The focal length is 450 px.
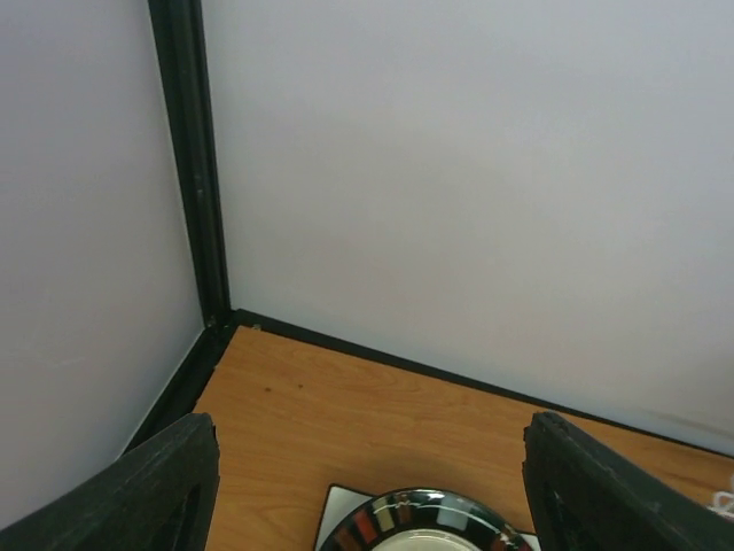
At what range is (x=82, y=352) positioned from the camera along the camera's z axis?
0.375m

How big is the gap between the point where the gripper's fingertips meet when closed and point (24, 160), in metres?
0.294

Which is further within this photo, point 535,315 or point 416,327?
point 416,327

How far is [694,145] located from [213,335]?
0.549m

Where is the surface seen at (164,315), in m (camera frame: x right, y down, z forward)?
(-0.221, 0.043, 0.496)

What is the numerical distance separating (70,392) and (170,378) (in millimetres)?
180

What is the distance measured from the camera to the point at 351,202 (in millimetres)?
448

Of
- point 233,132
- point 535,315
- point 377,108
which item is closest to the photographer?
point 377,108

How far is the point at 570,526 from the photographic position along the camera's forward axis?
78 mm

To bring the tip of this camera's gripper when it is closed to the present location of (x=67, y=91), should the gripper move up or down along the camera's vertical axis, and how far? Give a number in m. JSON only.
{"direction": "up", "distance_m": 0.155}

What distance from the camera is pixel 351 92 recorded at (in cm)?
37.4

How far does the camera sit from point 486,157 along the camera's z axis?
38.1 cm

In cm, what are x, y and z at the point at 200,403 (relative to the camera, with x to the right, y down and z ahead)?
(-17.8, 13.8, 48.7)

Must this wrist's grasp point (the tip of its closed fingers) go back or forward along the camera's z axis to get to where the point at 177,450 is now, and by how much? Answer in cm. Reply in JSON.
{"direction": "back", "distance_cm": 1.9}

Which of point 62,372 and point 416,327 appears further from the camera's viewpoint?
point 416,327

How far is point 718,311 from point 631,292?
8.1 centimetres

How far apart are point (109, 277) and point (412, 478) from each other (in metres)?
0.351

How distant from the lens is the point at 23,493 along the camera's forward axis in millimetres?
352

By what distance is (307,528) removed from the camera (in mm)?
418

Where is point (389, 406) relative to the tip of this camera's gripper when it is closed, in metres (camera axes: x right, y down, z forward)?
(0.029, 0.116, 0.425)

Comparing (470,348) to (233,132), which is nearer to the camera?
(233,132)

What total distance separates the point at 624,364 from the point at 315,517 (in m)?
0.369

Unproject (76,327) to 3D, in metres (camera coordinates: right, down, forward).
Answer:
(-0.232, 0.041, 0.360)

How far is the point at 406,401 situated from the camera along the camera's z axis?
20.84 inches

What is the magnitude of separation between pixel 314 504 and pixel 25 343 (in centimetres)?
28.5

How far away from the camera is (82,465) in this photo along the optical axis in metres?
0.418

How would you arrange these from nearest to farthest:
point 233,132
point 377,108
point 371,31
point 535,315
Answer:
point 371,31, point 377,108, point 233,132, point 535,315
